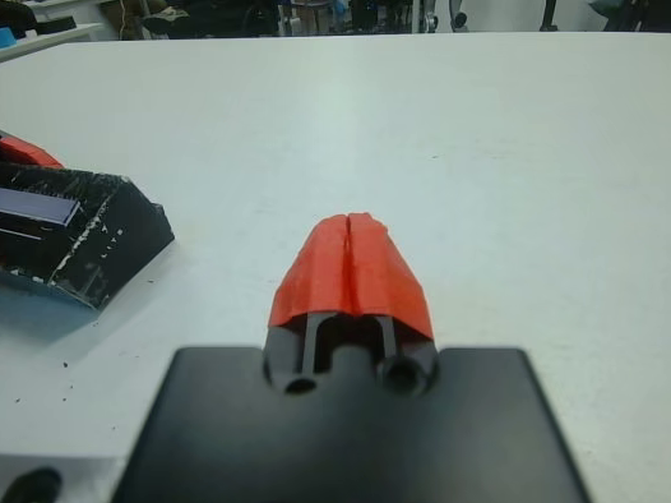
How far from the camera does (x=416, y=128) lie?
0.289m

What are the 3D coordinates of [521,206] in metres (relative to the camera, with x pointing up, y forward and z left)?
(0.023, 0.195, -0.096)

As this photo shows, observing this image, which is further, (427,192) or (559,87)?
(559,87)

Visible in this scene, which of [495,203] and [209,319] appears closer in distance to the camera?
[209,319]

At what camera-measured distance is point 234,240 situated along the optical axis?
0.618 ft

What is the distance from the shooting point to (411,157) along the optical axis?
250 millimetres

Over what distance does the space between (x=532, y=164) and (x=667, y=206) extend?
0.072m

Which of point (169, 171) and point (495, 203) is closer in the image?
point (495, 203)

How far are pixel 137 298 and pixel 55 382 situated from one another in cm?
4.1

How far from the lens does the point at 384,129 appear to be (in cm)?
29.1

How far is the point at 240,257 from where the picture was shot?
0.178 metres

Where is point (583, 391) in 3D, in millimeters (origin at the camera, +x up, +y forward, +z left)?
(-42, 111, -74)

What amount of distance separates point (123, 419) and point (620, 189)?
25.0cm

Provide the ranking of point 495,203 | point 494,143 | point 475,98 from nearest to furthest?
point 495,203
point 494,143
point 475,98

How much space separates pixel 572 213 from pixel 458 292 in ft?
0.287

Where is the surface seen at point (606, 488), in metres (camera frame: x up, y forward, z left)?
(-0.058, 0.089, -0.067)

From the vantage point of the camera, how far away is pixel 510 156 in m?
0.241

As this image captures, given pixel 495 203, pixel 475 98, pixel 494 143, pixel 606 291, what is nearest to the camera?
pixel 606 291

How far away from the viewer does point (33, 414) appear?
12.0cm

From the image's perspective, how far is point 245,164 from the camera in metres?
0.261

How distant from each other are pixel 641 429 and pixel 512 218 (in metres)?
0.107

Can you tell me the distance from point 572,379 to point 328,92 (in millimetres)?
335

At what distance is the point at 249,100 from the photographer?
0.376 m
